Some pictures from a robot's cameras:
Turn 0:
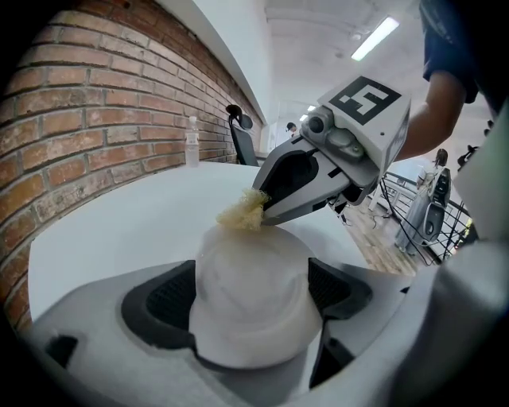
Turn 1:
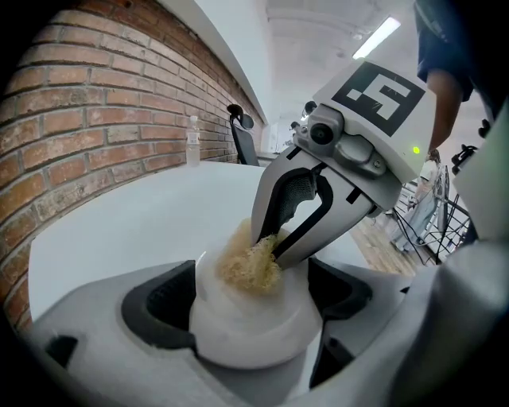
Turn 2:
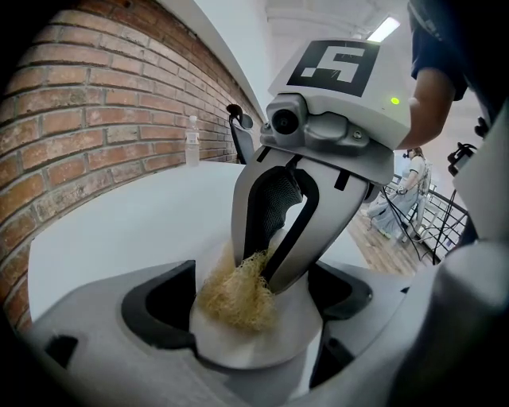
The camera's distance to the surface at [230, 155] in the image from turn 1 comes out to 1112 mm.
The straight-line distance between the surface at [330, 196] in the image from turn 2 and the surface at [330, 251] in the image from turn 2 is 104 mm.
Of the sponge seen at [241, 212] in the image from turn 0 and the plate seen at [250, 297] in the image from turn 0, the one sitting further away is the sponge.
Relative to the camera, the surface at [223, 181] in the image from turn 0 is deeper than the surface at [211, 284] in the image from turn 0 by 276 mm.
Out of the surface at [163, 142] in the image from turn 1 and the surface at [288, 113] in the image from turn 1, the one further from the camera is the surface at [288, 113] in the image from turn 1.
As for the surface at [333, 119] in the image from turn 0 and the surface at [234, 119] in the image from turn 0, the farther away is the surface at [234, 119] in the image from turn 0.
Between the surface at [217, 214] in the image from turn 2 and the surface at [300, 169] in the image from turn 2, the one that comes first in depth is the surface at [300, 169] in the image from turn 2.
